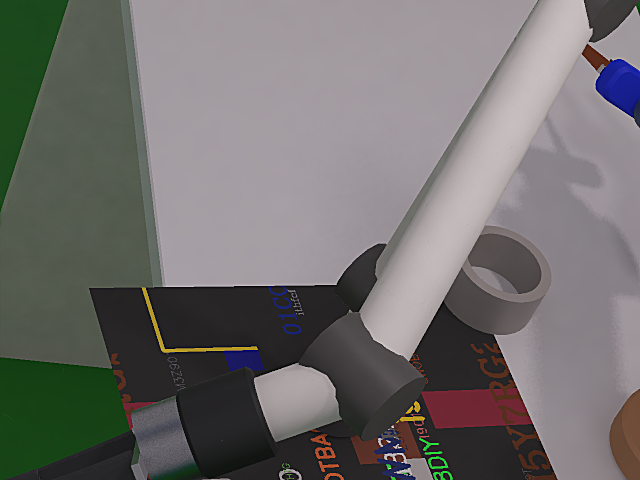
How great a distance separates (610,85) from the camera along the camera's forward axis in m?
2.00

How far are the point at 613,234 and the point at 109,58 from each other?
651 mm

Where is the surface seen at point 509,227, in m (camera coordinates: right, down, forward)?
(0.190, -0.013, 2.060)

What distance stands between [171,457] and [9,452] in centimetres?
131.7

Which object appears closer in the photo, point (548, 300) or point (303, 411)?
point (303, 411)

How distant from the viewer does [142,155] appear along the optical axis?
1978 mm

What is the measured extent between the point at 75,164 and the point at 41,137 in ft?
0.21

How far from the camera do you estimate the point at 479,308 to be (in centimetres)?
192.6

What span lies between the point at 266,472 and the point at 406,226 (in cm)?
25.0

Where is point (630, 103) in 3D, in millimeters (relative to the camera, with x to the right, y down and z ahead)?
(305, -134, 2015)

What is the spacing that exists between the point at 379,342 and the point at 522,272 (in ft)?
2.01

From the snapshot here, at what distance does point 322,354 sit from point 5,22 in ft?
6.40

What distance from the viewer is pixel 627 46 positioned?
2.34 meters

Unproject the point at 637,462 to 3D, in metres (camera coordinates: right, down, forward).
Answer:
(0.287, 0.201, 1.854)

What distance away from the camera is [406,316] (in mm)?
1406

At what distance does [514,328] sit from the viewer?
195.0 centimetres

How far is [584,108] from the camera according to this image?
7.338 ft

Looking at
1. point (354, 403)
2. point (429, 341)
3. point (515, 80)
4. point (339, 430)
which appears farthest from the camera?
point (429, 341)

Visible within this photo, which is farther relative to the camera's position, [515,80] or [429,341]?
[429,341]

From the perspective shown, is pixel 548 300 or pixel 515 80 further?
pixel 548 300

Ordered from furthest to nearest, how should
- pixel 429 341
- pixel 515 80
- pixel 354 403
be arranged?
1. pixel 429 341
2. pixel 515 80
3. pixel 354 403

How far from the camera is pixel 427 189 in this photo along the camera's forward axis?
1640mm

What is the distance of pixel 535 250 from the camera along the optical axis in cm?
197.4
